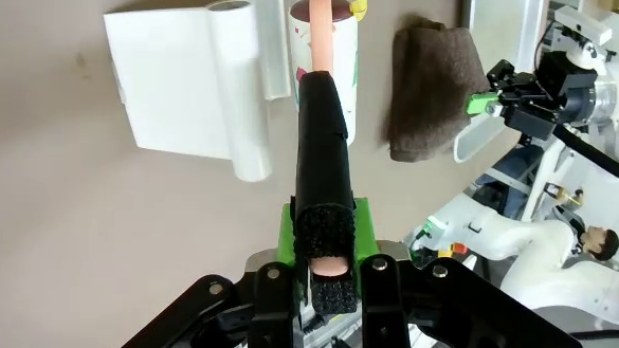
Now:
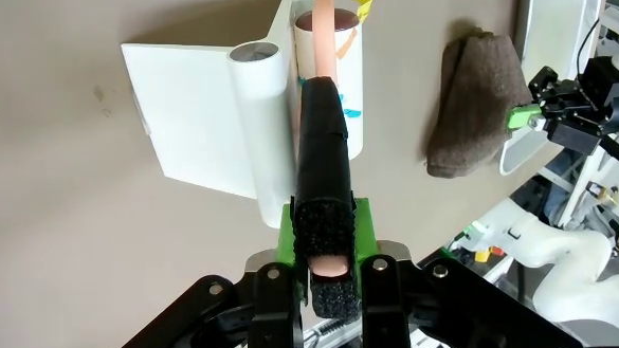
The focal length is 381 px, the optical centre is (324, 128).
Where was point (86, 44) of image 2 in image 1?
[70, 13]
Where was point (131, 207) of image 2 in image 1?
[104, 181]
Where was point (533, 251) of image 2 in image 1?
[496, 243]
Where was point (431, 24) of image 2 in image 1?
[381, 11]
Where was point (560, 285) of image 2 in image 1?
[526, 272]
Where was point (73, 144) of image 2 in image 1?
[52, 112]
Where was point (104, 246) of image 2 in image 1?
[76, 224]
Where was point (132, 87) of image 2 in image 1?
[110, 56]
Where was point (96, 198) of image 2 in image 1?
[71, 170]
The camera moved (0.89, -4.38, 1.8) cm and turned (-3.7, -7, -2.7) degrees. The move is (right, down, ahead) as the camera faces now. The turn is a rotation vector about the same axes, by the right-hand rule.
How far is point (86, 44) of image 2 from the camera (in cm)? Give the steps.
Same point in image 1: (70, 13)
Lens distortion: too large to triangulate
Depth ~ 19.3 cm
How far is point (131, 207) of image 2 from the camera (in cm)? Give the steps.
Same point in image 1: (104, 181)
Lens distortion: too large to triangulate
Depth ~ 26.0 cm
